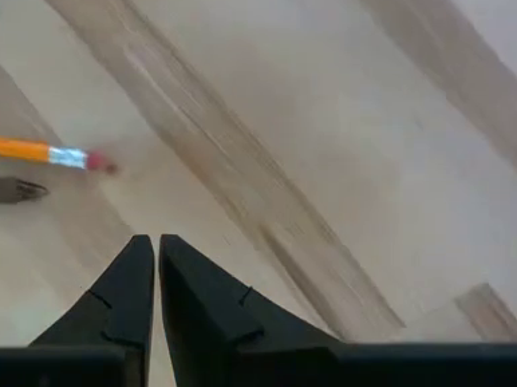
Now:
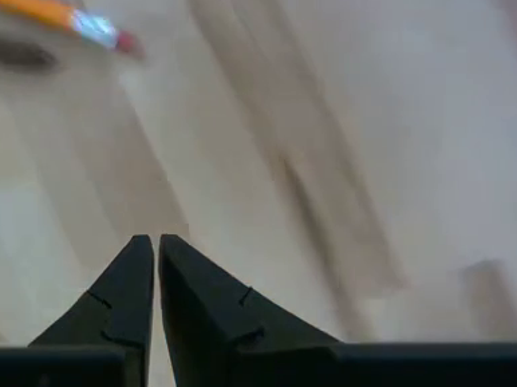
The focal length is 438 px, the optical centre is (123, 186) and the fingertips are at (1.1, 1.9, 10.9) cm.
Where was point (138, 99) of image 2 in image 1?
[120, 205]
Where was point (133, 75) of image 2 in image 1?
[110, 185]
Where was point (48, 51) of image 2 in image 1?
[28, 180]
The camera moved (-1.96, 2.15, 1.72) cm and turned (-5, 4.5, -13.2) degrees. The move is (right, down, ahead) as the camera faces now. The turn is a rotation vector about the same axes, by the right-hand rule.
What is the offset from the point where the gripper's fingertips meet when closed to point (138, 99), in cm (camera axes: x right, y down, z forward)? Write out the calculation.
Same point in image 1: (120, 205)
Lens distortion: small
Corrected for the turn = (120, 205) rotated by (5, -4.5, 13.2) degrees = (86, 162)
Shift in y = 162 − 99 = 63 px
Pixels from centre = 162 − 186 = -24 px
Depth = (focal length × move down − pixels from centre × move ahead) ÷ shift = (438 × 2.15 − (-24) × 1.72) ÷ 63 = (941.7 − (-41.28)) ÷ 63 = 982.98 ÷ 63 = 15.6 cm
Right of the camera = (x − centre x) × depth ÷ focal length = (138 − 123) × 15.6 ÷ 438 = 0.5 cm
Down from the camera = (y − centre y) × depth ÷ focal length = (99 − 186) × 15.6 ÷ 438 = -3.1 cm
From the fingertips = (right, down, depth) − fingertips = (0.5, -3.1, 15.6) − (1.1, 1.9, 10.9) = (-0.6, -5.0, 4.7) cm
Would the fingertips close on that exact spot? no
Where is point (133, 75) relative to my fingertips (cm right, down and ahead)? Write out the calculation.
Same point in image 1: (110, 185)
Lens distortion: small
Corrected for the turn = (110, 185) rotated by (5, -4.5, 13.2) degrees = (81, 140)
Shift in y = 140 − 75 = 65 px
Pixels from centre = 140 − 186 = -46 px
Depth = (focal length × move down − pixels from centre × move ahead) ÷ shift = (438 × 2.15 − (-46) × 1.72) ÷ 65 = (941.7 − (-79.12)) ÷ 65 = 1020.82 ÷ 65 = 15.7 cm
Right of the camera = (x − centre x) × depth ÷ focal length = (133 − 123) × 15.7 ÷ 438 = 0.4 cm
Down from the camera = (y − centre y) × depth ÷ focal length = (75 − 186) × 15.7 ÷ 438 = -4.0 cm
From the fingertips = (right, down, depth) − fingertips = (0.4, -4.0, 15.7) − (1.1, 1.9, 10.9) = (-0.7, -5.9, 4.8) cm
Would the fingertips close on that exact spot? no
